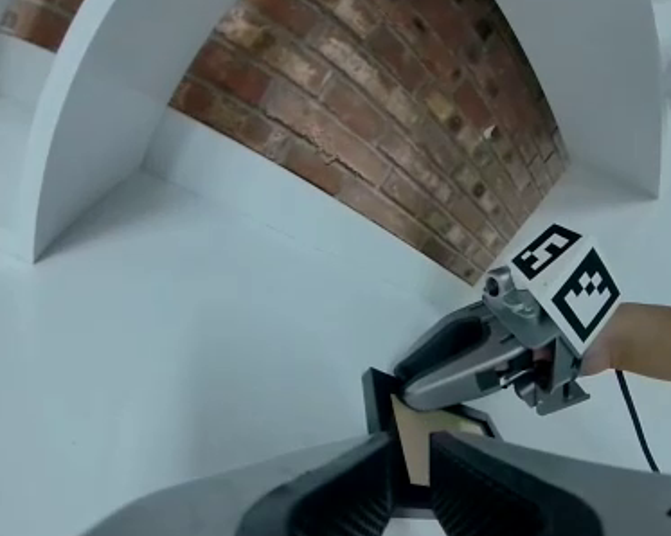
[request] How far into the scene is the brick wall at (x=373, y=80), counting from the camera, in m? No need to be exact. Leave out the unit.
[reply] 0.41
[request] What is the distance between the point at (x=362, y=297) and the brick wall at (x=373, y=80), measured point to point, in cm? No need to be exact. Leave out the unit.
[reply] 36
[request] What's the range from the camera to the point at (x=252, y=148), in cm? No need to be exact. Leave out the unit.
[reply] 43
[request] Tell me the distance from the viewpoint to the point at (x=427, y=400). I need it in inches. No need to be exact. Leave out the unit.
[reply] 7
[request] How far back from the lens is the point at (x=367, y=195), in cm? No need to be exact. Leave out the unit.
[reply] 52
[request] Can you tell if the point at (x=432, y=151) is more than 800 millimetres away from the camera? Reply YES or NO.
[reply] NO
